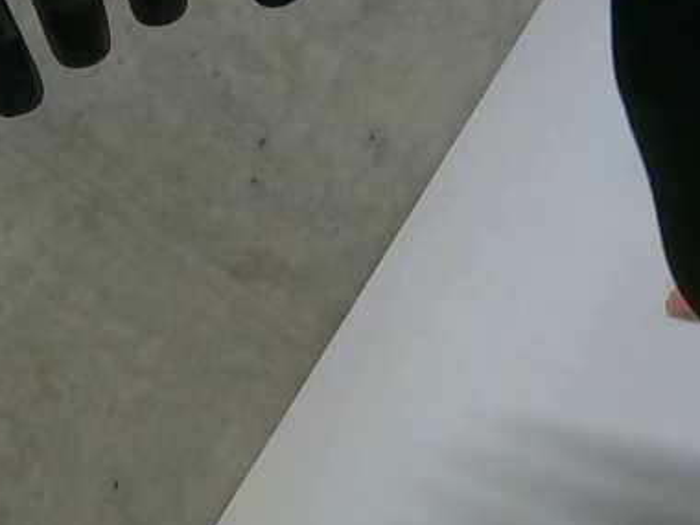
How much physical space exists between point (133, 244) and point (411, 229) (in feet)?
0.89

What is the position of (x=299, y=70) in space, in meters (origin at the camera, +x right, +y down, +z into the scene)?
(-0.052, -0.193, 0.730)

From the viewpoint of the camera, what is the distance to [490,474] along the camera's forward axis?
37.6 cm

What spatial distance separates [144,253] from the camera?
26.01 inches

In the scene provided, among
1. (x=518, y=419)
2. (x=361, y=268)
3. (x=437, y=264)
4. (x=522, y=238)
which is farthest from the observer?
(x=361, y=268)

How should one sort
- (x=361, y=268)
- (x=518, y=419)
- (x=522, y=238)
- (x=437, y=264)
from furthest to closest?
(x=361, y=268)
(x=437, y=264)
(x=522, y=238)
(x=518, y=419)

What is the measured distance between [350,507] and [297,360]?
253mm

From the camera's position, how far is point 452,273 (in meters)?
0.57

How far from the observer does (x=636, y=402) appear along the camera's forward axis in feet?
1.07

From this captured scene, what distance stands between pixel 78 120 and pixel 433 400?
0.41 meters

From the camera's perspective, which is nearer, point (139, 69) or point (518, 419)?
point (518, 419)

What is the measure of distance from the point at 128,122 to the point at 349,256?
0.25 metres

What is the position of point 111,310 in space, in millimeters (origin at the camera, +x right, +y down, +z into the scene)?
(-218, 44, 646)

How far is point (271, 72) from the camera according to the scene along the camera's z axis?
2.359 feet

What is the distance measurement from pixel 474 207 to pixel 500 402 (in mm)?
247

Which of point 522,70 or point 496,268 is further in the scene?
point 522,70

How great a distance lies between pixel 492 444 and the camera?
389 millimetres

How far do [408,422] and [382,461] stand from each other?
3.0 cm

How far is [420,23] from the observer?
787 mm

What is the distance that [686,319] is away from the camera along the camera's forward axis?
334 millimetres

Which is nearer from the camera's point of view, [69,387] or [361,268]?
[69,387]

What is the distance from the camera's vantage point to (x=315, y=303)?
0.72 m

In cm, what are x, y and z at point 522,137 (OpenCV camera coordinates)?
(14.5, -10.6, 62.8)
